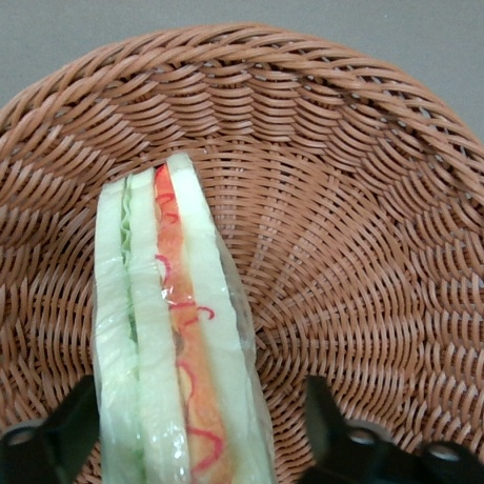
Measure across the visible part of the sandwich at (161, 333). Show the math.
Real size ≈ 5.6 cm
Opposite edges: (95, 338), (253, 327)
Apparent size = √((253 - 95)² + (338 - 327)²) = 158 px
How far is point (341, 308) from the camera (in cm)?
22.1
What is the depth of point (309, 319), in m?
0.224
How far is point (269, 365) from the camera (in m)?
0.228
